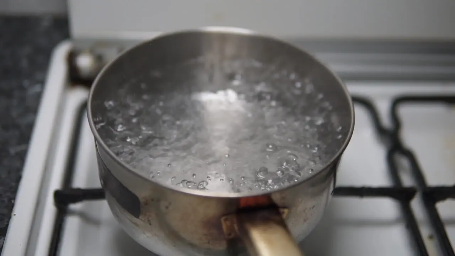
Operator: Width of the saucepan @ (218, 142) please.
Robot: roughly 17.1 centimeters
Operator: What's the depth of the saucepan @ (218, 142) in this frame?
Robot: roughly 46.8 centimeters
